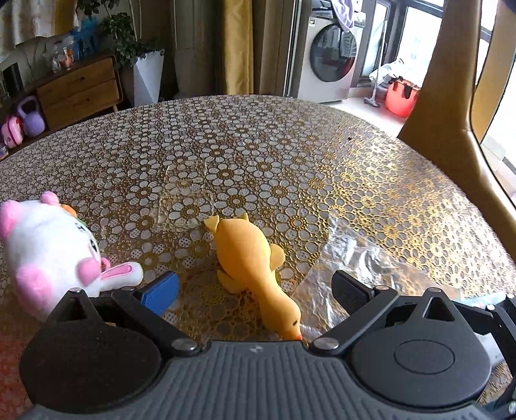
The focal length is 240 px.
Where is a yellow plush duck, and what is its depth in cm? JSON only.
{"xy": [252, 261], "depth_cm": 17.2}
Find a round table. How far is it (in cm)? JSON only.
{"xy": [290, 154], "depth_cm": 31.1}
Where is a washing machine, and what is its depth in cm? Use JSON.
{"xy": [332, 58], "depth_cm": 138.7}
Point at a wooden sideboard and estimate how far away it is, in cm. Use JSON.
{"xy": [77, 90], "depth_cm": 95.8}
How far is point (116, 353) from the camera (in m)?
0.047
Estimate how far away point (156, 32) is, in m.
1.100
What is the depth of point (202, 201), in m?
0.248
